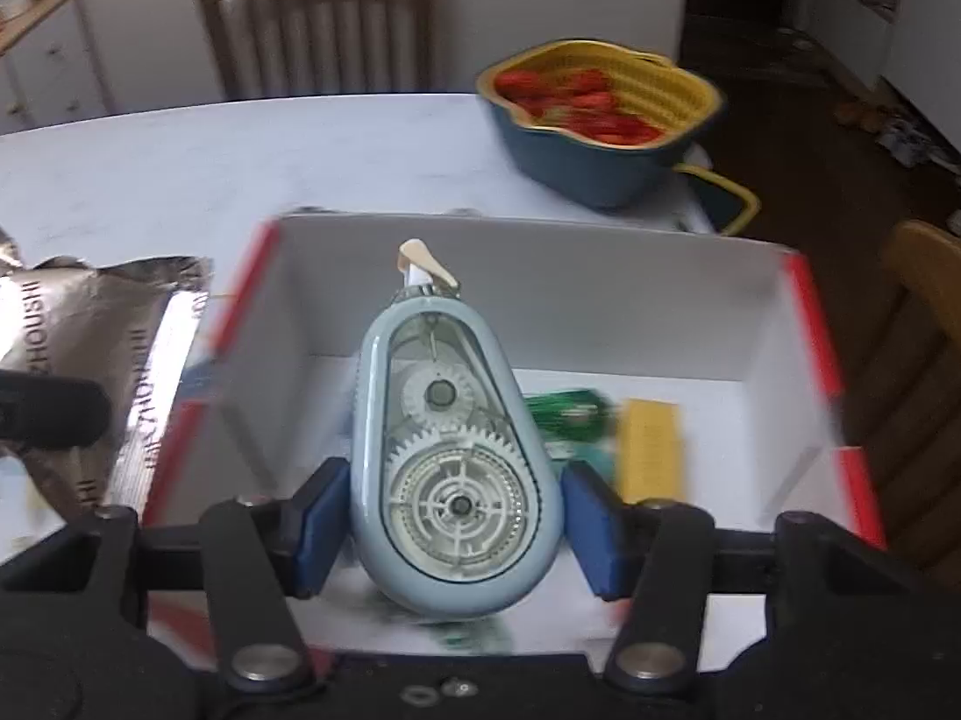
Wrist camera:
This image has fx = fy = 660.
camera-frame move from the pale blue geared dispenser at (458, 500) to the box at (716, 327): 146 mm to the right, 35 mm up and 220 mm forward
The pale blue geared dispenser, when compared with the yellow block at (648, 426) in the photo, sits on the left.
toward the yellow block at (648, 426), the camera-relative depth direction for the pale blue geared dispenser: farther
